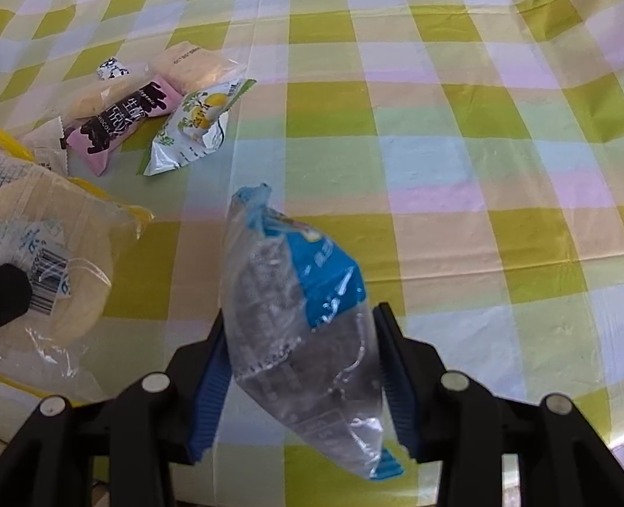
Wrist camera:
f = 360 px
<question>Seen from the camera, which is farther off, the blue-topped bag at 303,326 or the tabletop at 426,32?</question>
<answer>The tabletop.</answer>
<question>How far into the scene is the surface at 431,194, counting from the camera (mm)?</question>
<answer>190 mm.</answer>
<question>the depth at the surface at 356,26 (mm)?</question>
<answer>266 mm.</answer>
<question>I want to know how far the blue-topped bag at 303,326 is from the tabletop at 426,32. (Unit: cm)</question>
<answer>28.5 cm.</answer>
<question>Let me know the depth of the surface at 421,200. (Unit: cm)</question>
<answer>18.9 cm.</answer>
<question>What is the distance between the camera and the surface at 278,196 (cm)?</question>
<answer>19.1 cm.</answer>
